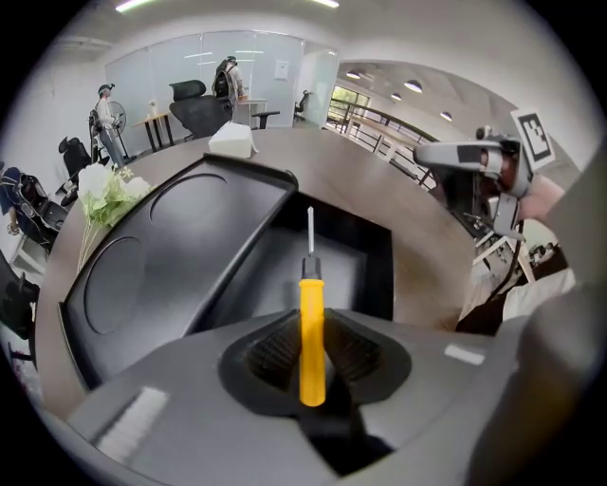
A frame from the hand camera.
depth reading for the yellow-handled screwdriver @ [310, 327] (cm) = 10.1
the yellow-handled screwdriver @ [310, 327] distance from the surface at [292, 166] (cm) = 32.3
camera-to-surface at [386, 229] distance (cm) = 15.0
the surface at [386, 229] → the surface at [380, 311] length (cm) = 8.9
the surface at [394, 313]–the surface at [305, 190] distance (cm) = 23.7
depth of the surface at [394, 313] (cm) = 9.8
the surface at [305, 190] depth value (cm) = 26.2
